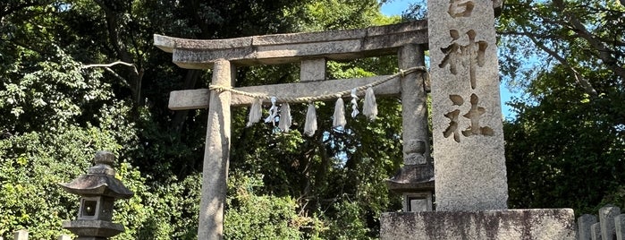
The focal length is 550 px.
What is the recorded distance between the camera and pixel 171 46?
24.7 ft

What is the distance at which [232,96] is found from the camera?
736cm

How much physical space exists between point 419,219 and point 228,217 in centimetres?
695

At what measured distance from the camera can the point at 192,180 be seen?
989cm

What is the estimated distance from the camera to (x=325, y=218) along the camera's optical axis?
12.1 m

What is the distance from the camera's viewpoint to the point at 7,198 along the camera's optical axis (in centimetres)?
782

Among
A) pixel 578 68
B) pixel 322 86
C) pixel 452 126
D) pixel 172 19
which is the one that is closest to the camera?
pixel 452 126

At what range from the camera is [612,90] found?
9.46 meters

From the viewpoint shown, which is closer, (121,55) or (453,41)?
(453,41)

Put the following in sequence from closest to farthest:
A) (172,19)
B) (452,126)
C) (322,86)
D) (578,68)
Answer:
(452,126) → (322,86) → (172,19) → (578,68)

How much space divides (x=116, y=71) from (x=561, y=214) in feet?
31.8

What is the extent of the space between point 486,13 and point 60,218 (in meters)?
7.22

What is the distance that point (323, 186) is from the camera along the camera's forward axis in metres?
13.8

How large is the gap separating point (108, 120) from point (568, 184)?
26.3 ft

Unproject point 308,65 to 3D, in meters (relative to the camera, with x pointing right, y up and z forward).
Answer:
(-0.05, 0.71, 7.23)

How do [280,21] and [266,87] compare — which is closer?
[266,87]

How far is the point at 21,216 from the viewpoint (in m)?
7.94

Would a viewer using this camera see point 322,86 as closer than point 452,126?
No

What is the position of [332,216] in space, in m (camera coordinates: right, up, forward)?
(0.48, -2.34, 13.30)

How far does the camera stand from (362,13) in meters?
12.3

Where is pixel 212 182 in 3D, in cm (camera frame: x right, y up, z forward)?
(-128, -79, 698)

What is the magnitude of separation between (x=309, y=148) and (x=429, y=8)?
1031 cm

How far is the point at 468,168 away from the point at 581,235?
8.89 feet
